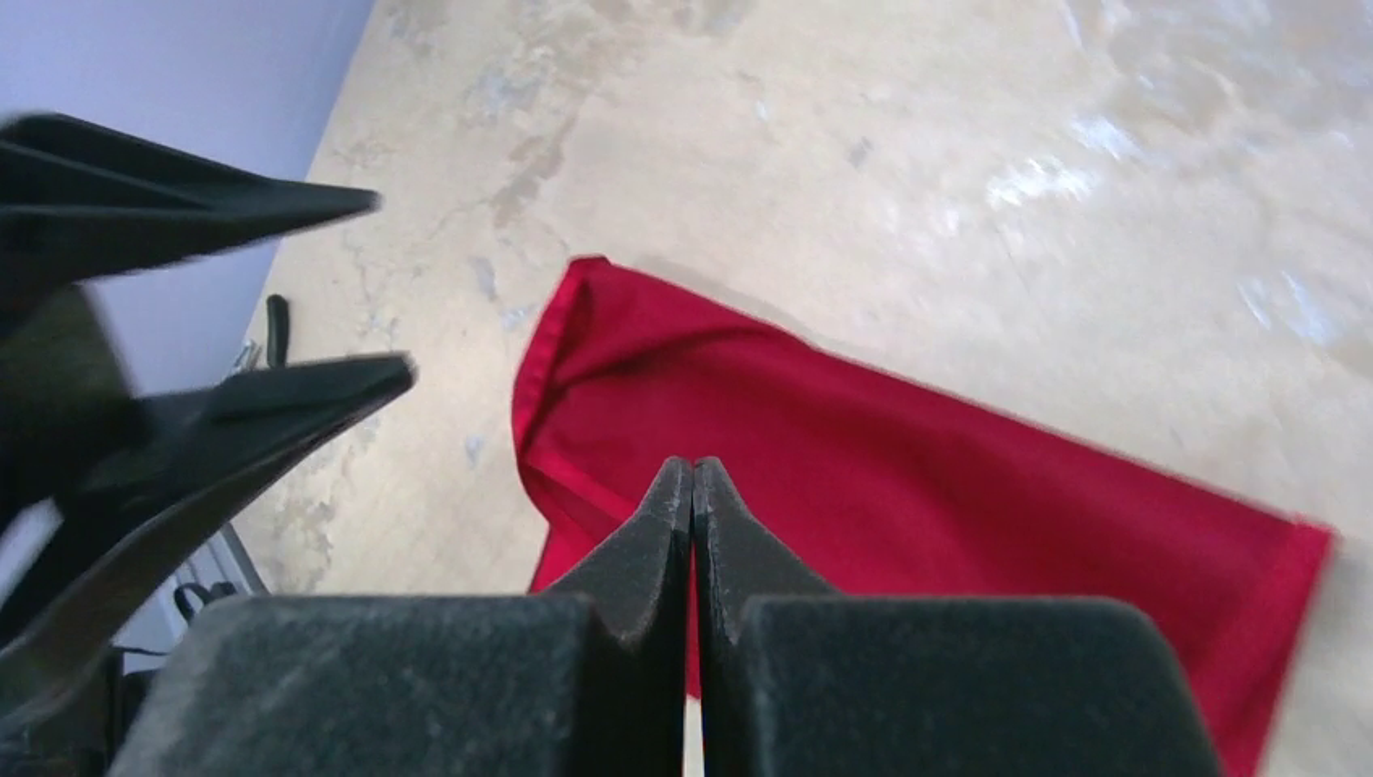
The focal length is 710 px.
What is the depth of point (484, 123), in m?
0.41
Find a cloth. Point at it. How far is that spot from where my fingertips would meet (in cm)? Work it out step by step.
Where the fingertips would meet: pixel (691, 472), depth ≈ 15.0 cm
Cloth: pixel (926, 497), depth ≈ 21.0 cm
Forward = object depth - fingertip depth = 21.0 - 15.0 = 6.0 cm
Right of the fingertips ≈ 7.0 cm
Down from the fingertips ≈ 1.4 cm
Straight-line distance = sqrt(forward^2 + right^2 + down^2) = sqrt(6.0^2 + 7.0^2 + 1.4^2) = 9.3 cm
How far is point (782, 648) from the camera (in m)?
0.03
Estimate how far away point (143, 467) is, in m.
0.18
